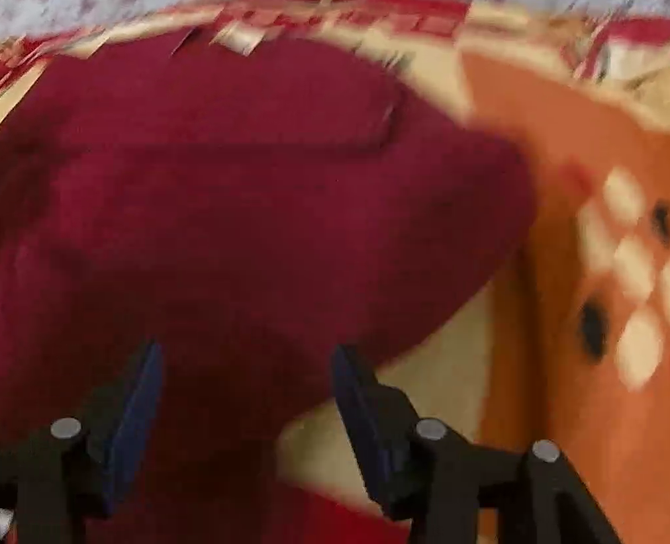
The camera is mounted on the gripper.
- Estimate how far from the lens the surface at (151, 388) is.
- Roughly 0.097 metres.
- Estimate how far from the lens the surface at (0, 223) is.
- Roughly 0.234 metres.
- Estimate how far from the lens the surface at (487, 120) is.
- Roughly 0.242 metres.
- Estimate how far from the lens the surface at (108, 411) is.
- Roughly 0.076 metres.
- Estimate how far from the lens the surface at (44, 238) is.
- Roughly 0.228 metres.
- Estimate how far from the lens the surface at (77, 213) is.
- Roughly 0.234 metres.
